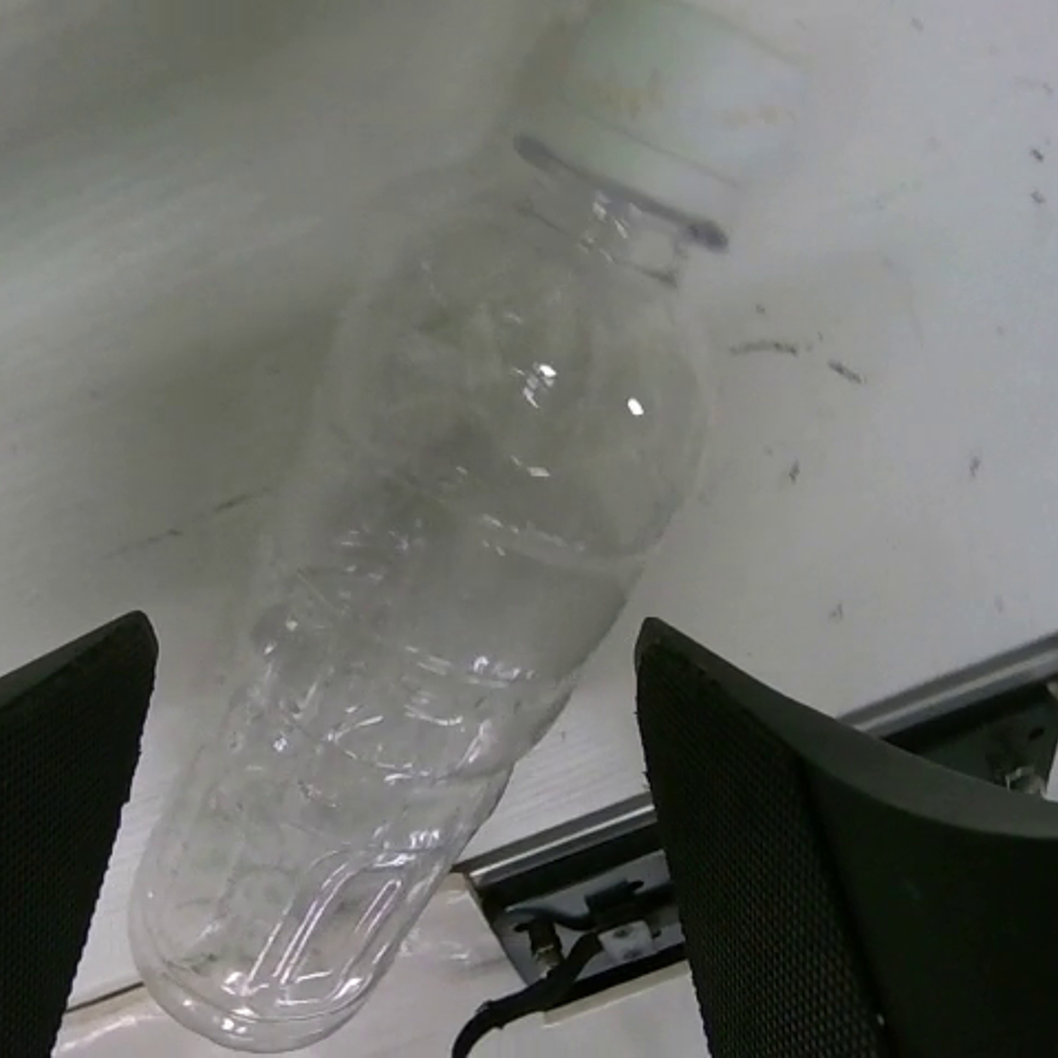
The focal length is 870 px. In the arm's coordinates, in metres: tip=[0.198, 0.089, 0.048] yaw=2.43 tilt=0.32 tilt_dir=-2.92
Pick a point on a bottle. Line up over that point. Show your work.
Bottle: pixel (490, 474)
Where the gripper would land: (367, 522)
Error right in the picture ≈ 0.024 m
Error up in the picture ≈ 0.010 m
Picture right, in the arm's axes = (cos(yaw), sin(yaw)) = (cos(2.43), sin(2.43)) = (-0.757, 0.653)
Picture up, in the arm's axes = (-sin(yaw), cos(yaw)) = (-0.653, -0.757)
Move = error right × picture right + error up × picture up = 0.024 × (-0.757, 0.653) + 0.010 × (-0.653, -0.757) = (-0.025, 0.008) m
Goal = tip + move = (0.198, 0.089) + (-0.025, 0.008) = (0.173, 0.097) m
Distance to move = √((-0.025)² + 0.008²) = 0.026 m
Lined up before the move (within 0.02 m)? 0.026 ≥ 0.02, so no
